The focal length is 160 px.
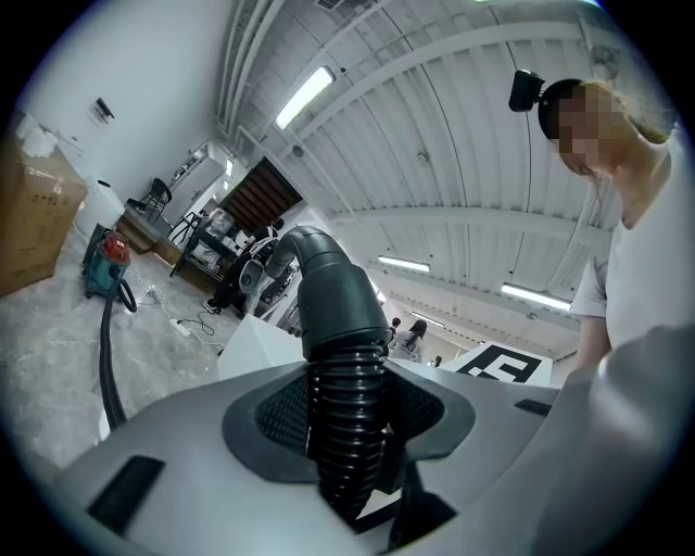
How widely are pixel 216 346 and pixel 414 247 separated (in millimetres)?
3452

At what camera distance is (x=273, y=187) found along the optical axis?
343.6 centimetres

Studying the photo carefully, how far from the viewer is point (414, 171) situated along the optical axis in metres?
1.729

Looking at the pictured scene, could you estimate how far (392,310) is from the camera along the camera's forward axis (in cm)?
526.9

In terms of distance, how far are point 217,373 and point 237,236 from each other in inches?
131.68

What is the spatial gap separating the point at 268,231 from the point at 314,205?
164.7 cm

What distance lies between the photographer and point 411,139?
1395mm

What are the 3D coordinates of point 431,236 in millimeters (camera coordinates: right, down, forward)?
(1420, -729, 2526)

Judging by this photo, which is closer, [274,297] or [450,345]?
[274,297]

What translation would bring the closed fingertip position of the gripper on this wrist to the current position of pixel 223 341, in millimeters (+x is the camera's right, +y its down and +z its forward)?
(-1420, 656, 1445)

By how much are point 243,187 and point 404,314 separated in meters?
6.037

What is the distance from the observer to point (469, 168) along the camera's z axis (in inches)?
50.56

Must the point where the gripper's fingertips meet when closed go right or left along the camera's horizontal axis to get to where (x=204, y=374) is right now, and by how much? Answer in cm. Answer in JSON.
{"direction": "left", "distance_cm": 112.7}

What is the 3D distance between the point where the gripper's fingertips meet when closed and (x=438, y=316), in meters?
5.504

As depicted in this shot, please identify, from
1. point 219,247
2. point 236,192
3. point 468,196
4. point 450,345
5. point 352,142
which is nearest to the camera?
point 468,196

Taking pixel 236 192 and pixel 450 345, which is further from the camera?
pixel 450 345

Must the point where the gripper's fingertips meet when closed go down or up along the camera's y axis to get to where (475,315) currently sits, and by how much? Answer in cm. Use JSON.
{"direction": "down", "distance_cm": 90.2}

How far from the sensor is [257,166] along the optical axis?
9.726 feet

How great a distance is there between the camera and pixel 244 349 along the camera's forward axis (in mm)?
1048

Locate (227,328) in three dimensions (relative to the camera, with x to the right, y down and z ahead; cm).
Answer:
(-161.3, 66.3, 189.4)

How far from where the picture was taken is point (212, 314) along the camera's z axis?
1.896 m

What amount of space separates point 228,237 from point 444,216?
14.135 feet

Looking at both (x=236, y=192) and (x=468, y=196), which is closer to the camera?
(x=468, y=196)

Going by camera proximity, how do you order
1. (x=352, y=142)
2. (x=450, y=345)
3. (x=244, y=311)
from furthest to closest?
(x=450, y=345) → (x=244, y=311) → (x=352, y=142)

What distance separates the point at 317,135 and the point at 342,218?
172.6 cm

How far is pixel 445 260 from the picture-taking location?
9.157 feet

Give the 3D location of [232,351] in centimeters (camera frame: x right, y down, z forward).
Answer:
(-93.2, 58.9, 112.7)
